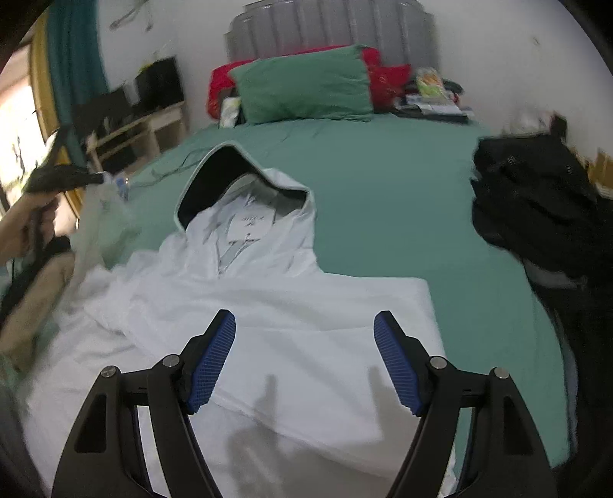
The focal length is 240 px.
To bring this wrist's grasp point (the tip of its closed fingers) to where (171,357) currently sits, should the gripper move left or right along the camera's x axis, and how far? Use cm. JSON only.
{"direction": "left", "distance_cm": 5.1}

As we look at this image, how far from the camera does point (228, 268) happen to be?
264 mm

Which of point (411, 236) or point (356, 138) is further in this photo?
point (356, 138)

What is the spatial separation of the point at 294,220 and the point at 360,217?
0.096 metres

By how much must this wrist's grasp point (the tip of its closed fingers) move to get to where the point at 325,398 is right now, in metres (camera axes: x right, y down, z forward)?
(0.013, 0.070, 0.021)

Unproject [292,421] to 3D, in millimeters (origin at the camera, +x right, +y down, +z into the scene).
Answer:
(-10, 121, 139)

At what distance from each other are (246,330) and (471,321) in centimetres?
21.7

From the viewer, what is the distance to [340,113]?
0.818m

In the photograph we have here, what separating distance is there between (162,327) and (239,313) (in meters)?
0.093

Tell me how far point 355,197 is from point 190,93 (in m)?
1.939

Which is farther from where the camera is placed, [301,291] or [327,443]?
[301,291]

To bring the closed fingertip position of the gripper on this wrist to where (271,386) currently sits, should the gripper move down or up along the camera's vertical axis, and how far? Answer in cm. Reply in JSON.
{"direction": "down", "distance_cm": 6.7}

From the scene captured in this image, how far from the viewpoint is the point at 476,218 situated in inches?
11.19

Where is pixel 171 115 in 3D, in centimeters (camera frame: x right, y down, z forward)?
(-103.2, -106.7, 136.2)

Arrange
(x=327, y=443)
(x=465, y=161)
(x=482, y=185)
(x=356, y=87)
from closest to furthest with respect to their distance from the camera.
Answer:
1. (x=327, y=443)
2. (x=482, y=185)
3. (x=465, y=161)
4. (x=356, y=87)

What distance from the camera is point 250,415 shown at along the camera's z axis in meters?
0.145

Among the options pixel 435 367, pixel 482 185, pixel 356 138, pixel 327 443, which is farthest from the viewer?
pixel 356 138

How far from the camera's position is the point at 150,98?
1.258 metres

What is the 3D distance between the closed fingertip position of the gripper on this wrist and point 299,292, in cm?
9.4

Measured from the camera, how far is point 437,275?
23.2 cm

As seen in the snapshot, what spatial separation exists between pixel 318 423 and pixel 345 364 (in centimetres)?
5.1

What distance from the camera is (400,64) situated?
1040 millimetres

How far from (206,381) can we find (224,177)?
1.220 feet

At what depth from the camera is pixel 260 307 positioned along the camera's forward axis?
0.217 metres

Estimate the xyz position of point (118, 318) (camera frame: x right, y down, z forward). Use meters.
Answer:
(-0.240, 0.082, 0.224)

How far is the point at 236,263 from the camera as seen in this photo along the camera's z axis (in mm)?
267

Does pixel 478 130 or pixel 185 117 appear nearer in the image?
pixel 478 130
